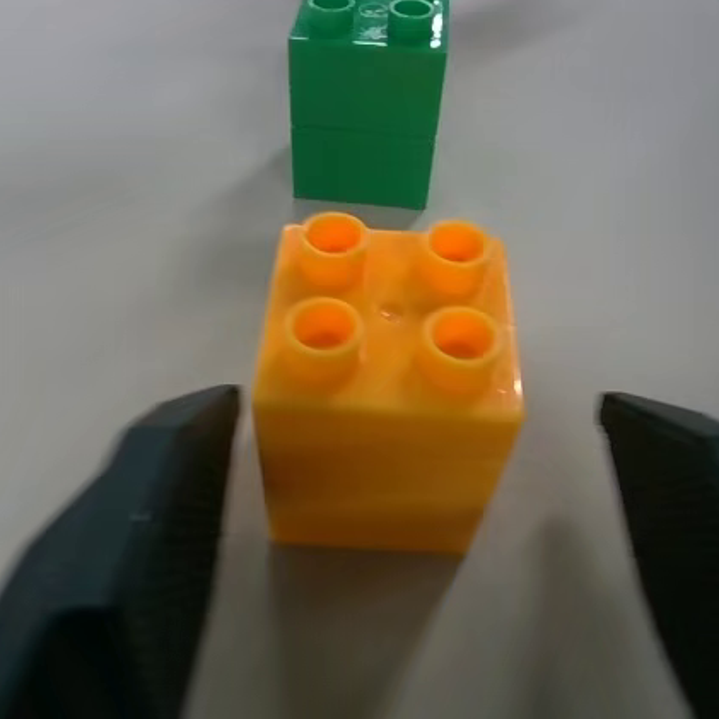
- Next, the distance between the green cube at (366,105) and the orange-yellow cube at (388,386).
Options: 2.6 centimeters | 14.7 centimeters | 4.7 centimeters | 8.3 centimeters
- 8.3 centimeters
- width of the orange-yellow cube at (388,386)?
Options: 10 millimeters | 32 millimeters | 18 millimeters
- 32 millimeters
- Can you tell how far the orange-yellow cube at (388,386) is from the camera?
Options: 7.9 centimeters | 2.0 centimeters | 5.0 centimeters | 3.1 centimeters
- 7.9 centimeters
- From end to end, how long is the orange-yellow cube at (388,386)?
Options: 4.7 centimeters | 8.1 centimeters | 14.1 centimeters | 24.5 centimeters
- 4.7 centimeters
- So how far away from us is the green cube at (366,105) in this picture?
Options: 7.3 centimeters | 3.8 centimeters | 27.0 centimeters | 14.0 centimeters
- 14.0 centimeters
